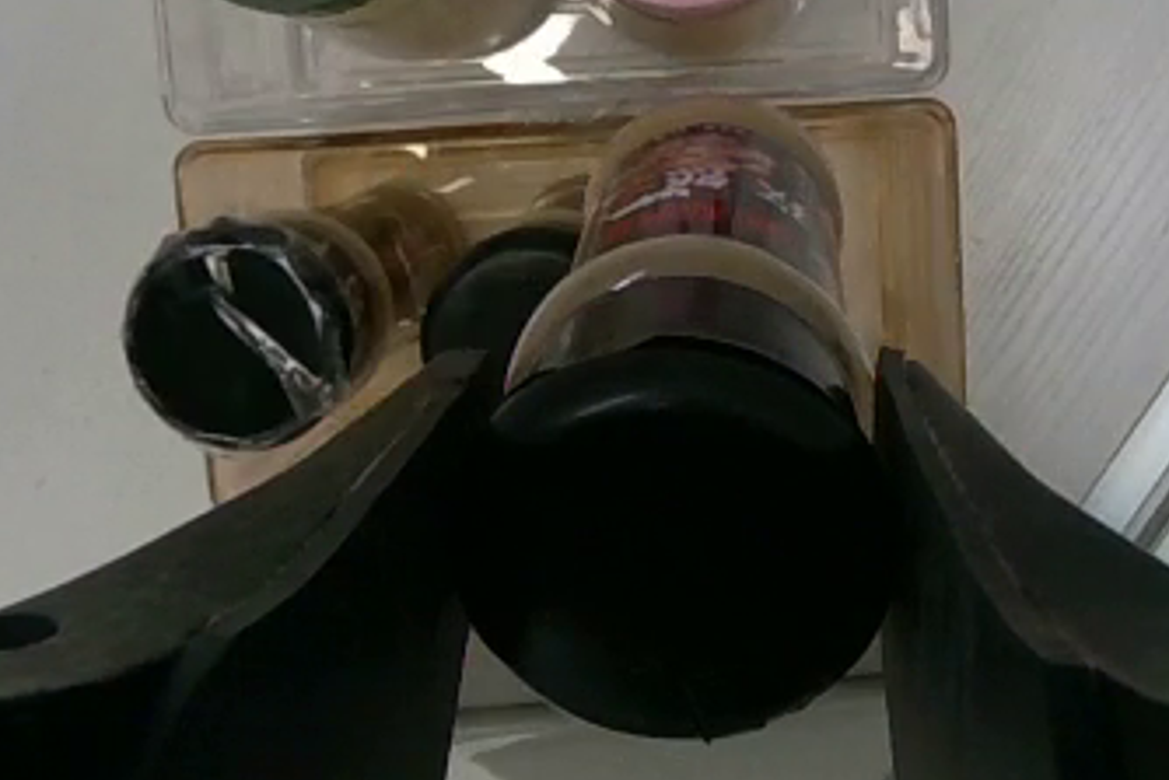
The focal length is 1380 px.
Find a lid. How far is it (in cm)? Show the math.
Location: (684, 536)
Edges: (482, 490), (886, 594)
Apparent span = sqrt((886 - 482)^2 + (594 - 490)^2) = 417 px
Real span ≈ 3.8 cm
Depth = focal length * real span / apparent span = 1380 * 3.8 / 417 = 12.6 cm
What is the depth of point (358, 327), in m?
0.25
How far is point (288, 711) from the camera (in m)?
0.08
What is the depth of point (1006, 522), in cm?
9.9
